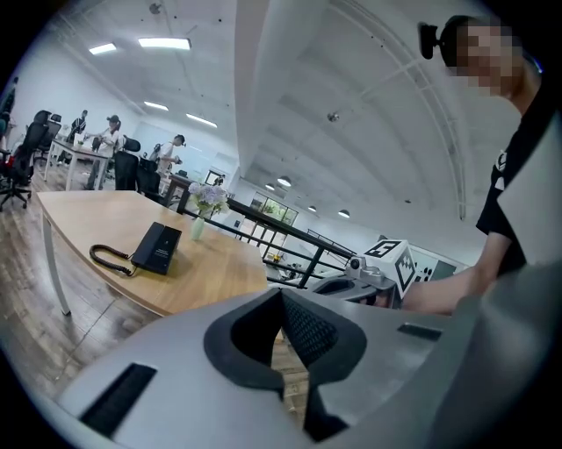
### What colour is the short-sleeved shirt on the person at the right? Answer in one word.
Black

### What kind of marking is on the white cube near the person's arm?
Black-and-white square marker patterns

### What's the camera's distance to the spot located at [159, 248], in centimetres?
35

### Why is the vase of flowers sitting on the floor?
The vase of flowers is actually standing on the wooden table, not on the floor.

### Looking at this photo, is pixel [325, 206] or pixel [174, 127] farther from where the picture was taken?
pixel [325, 206]

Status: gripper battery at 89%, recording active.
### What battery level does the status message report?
89%

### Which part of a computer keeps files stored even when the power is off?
The hard drive or SSD

